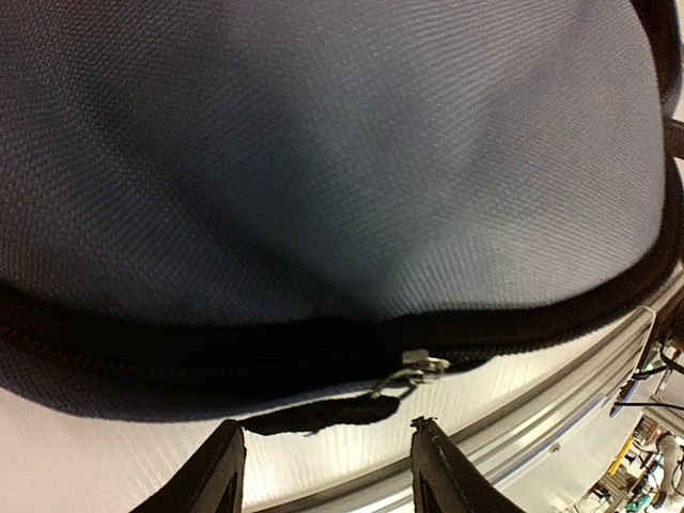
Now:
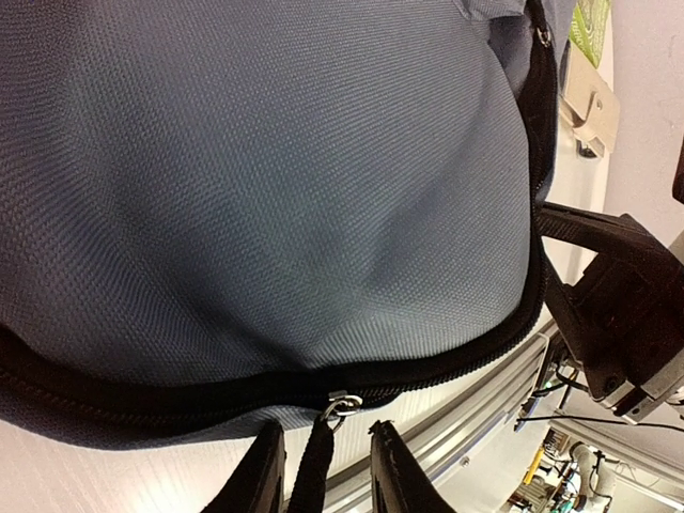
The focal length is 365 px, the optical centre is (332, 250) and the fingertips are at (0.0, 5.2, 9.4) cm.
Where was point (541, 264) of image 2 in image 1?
[678, 191]
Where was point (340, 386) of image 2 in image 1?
[419, 344]
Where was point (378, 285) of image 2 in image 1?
[479, 184]
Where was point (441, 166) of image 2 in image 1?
[551, 43]
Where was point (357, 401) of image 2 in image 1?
[442, 365]
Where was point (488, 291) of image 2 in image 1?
[624, 212]
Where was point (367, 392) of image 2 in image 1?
[456, 354]
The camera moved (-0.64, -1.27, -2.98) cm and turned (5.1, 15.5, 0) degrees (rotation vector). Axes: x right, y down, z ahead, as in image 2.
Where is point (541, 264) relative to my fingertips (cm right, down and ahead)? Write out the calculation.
Same point in image 1: (678, 191)
Lens distortion: too large to triangulate
Depth ≈ 12.7 cm
Right of the camera ≈ 8.2 cm
Down from the camera ≈ 0.6 cm
From the fingertips = (right, down, depth) - fingertips = (8.2, 0.6, 12.7) - (0.0, 5.2, 9.4) = (8.2, -4.6, 3.3) cm
Would closing now pinch that exact spot? no
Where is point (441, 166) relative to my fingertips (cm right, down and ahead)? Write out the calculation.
Same point in image 1: (551, 43)
Lens distortion: too large to triangulate
Depth ≈ 10.9 cm
Right of the camera ≈ 3.4 cm
Down from the camera ≈ -2.6 cm
From the fingertips = (right, down, depth) - fingertips = (3.4, -2.6, 10.9) - (0.0, 5.2, 9.4) = (3.4, -7.8, 1.5) cm
Would closing now pinch that exact spot? no
